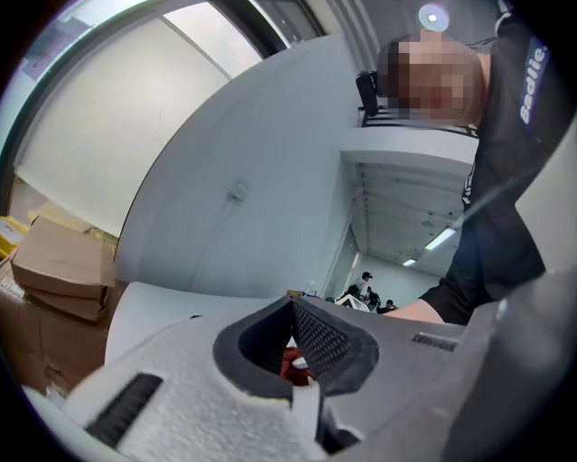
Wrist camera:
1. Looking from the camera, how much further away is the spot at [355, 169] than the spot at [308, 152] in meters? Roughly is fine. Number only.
0.68
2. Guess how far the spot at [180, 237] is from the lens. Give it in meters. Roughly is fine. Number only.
0.47
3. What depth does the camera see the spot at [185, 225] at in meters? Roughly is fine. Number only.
0.48
